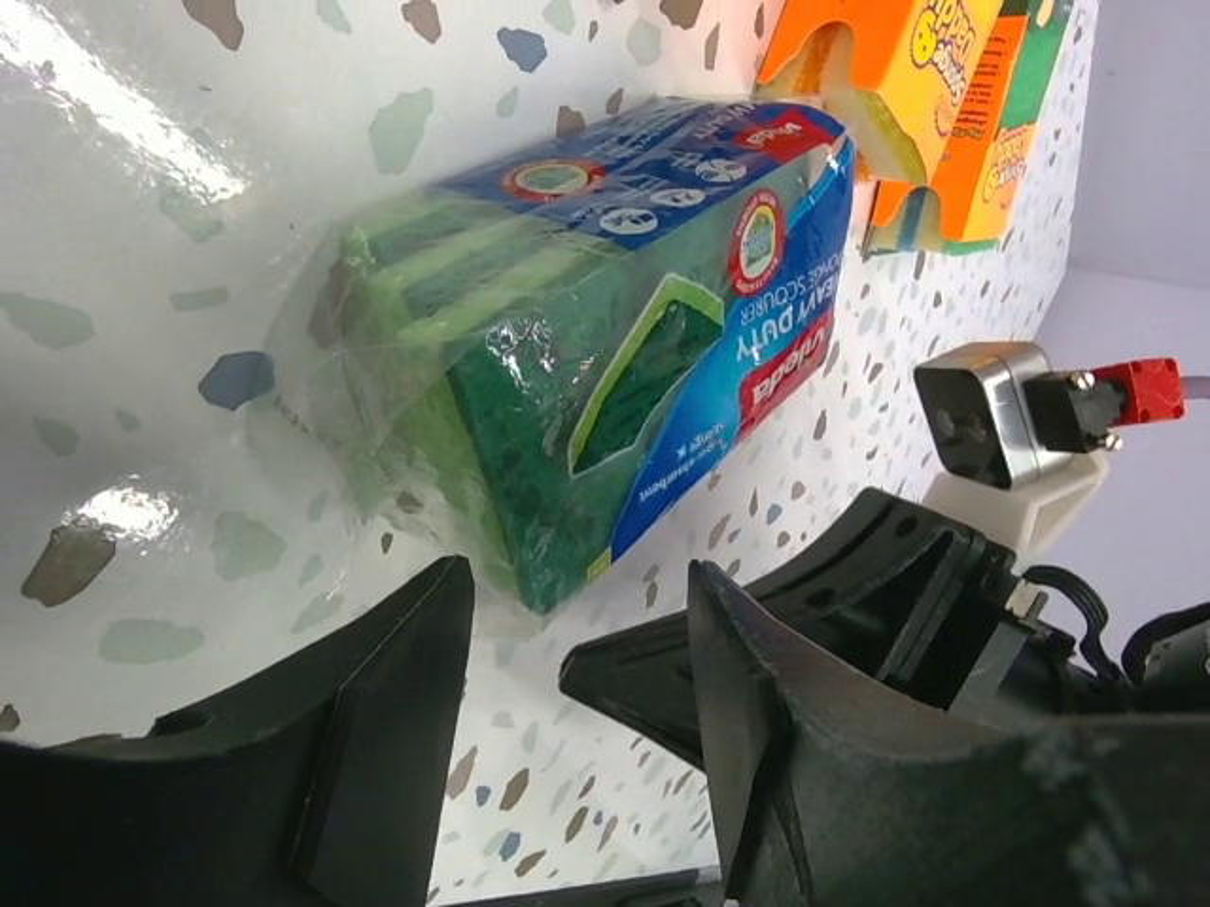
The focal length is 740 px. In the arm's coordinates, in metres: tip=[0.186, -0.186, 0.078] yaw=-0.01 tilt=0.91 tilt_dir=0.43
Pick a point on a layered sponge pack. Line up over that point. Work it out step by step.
Layered sponge pack: at (570, 322)
Where the gripper would land: (536, 559)
Offset right in the picture: about 0.008 m
Offset up in the picture: about 0.050 m
Picture right, in the arm's axes = (cos(yaw), sin(yaw)) = (cos(-0.01), sin(-0.01)) = (1.000, -0.010)
Picture up, in the arm's axes = (-sin(yaw), cos(yaw)) = (0.010, 1.000)
Move = offset right * picture right + offset up * picture up = 0.008 * (1.000, -0.010) + 0.050 * (0.010, 1.000) = (0.009, 0.050) m
Target = tip + move = (0.186, -0.186) + (0.009, 0.050) = (0.195, -0.136) m
Distance to move = sqrt(0.009^2 + 0.050^2) = 0.051 m
Already lined up (within 0.02 m)? 0.051 >= 0.02, so no
